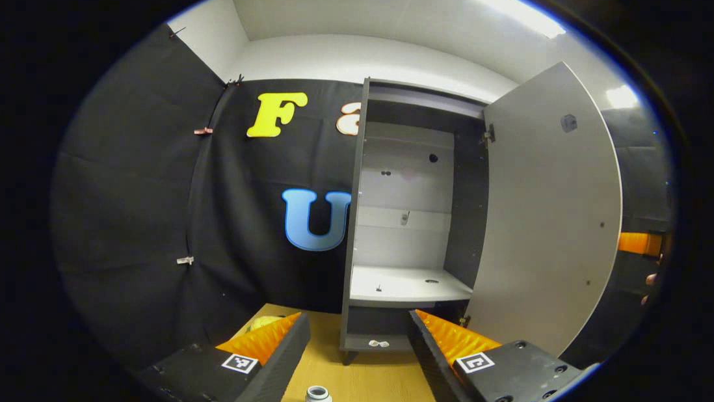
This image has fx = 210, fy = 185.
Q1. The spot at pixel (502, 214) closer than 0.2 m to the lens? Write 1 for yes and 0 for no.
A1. 0

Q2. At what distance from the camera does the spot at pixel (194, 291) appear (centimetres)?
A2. 73.6 cm or so.

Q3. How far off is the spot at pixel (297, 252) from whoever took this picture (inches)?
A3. It's about 34.9 in away.

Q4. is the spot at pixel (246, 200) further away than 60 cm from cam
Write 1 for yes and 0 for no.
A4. 1

